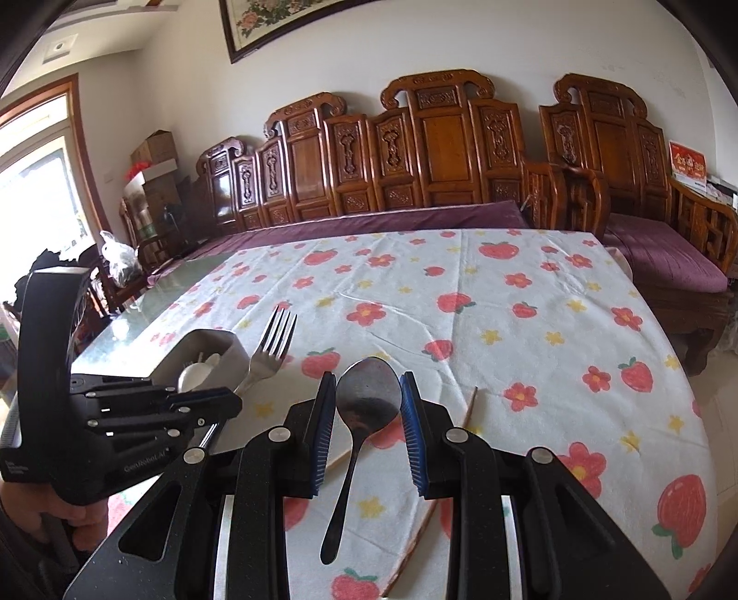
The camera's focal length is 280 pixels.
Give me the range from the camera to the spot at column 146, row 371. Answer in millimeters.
402 millimeters
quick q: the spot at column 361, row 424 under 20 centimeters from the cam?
Yes
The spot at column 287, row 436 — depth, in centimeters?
7.6 centimeters
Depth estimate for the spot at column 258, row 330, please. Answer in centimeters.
43.2 centimeters
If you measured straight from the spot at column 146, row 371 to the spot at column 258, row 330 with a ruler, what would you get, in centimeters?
24.9 centimeters
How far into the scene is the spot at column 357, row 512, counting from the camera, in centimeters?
18.4 centimeters
